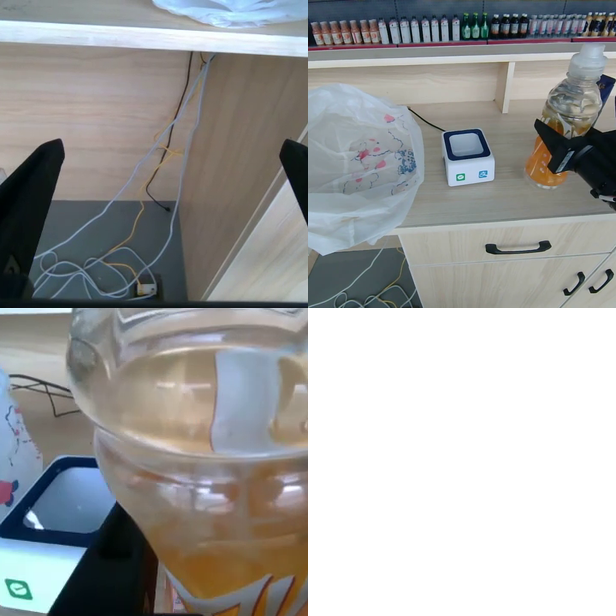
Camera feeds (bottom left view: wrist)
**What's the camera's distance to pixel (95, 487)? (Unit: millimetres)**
about 273 mm

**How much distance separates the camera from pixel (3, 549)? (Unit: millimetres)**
about 234 mm

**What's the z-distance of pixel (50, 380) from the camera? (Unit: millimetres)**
about 699 mm

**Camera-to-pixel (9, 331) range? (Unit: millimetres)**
about 674 mm

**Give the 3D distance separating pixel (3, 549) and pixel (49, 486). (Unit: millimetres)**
about 64 mm

